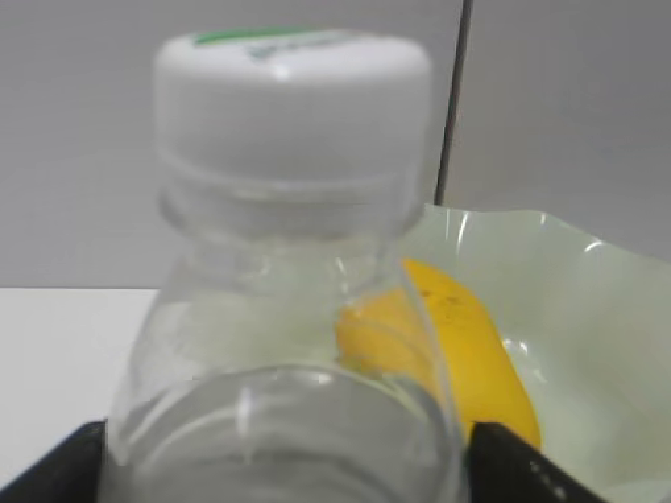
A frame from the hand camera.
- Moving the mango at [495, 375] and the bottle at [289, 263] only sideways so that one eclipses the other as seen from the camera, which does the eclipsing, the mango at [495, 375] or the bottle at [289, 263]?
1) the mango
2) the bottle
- 1
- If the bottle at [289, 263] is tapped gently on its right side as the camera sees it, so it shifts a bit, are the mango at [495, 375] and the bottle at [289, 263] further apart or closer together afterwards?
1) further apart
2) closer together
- 1
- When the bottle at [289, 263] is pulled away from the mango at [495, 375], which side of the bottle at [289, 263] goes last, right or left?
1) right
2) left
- 1
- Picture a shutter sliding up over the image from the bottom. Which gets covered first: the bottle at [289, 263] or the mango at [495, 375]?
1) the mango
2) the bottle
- 1
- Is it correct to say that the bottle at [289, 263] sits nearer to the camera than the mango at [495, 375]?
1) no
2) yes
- 1
